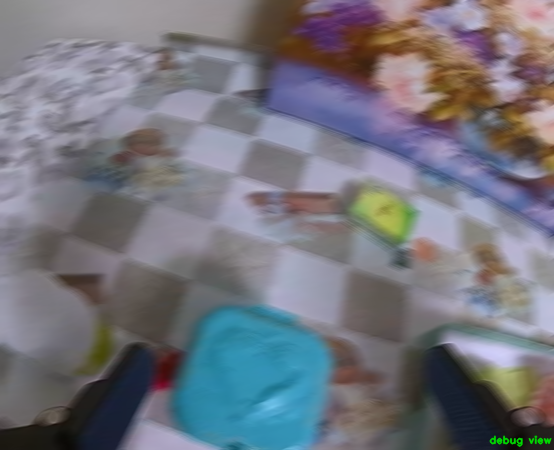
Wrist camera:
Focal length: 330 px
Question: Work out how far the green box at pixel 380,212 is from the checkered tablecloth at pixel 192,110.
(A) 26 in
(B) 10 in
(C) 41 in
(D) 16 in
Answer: B

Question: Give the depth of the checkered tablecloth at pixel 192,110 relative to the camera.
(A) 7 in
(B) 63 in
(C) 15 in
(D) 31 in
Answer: C

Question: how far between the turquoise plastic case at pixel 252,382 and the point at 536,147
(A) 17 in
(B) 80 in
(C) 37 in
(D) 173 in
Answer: A

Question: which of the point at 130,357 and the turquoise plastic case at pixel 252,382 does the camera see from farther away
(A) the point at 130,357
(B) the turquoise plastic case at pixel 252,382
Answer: B

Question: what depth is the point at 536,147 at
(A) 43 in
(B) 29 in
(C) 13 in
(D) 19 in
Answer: C

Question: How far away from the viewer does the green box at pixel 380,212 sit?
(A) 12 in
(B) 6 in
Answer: A

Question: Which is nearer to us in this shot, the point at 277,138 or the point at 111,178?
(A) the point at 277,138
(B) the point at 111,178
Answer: B

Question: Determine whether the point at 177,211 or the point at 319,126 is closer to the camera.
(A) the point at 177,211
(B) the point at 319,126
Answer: A

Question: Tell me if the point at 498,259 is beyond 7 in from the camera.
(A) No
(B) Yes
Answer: B

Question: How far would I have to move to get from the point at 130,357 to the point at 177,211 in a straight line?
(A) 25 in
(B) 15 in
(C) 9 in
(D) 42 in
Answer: C

